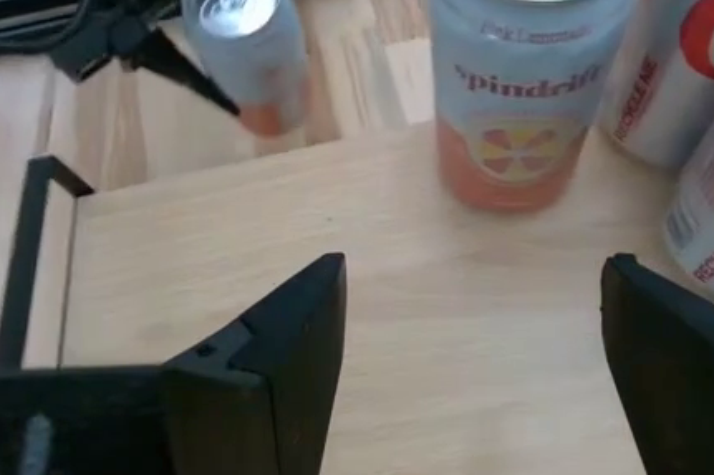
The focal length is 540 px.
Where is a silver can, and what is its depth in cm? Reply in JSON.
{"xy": [239, 9], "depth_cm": 29.2}
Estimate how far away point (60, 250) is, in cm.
23.7
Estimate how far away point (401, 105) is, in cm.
46.8
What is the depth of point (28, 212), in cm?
22.4
